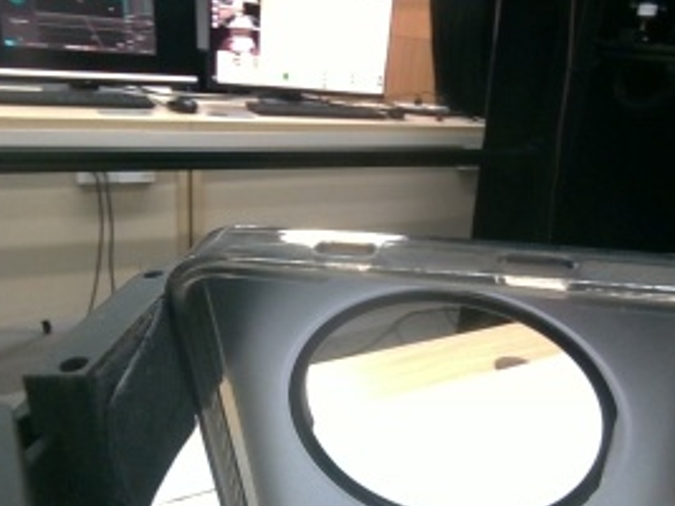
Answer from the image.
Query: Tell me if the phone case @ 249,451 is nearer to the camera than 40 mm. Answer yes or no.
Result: No.
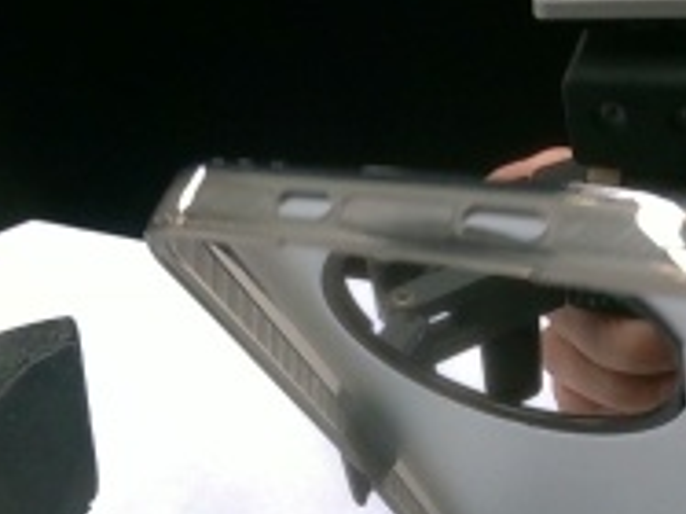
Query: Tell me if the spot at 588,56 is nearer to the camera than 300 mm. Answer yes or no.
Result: Yes.
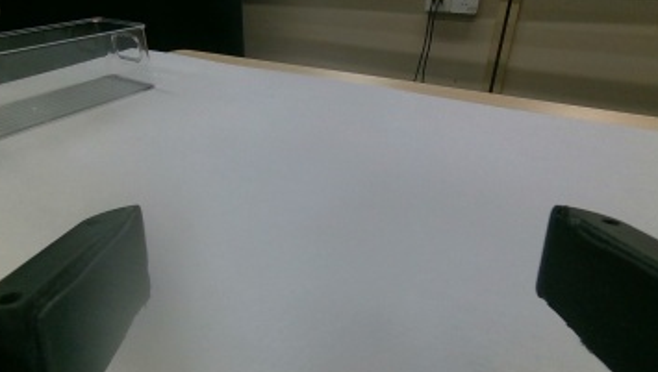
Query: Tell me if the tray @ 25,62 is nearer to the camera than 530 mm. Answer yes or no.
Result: Yes.
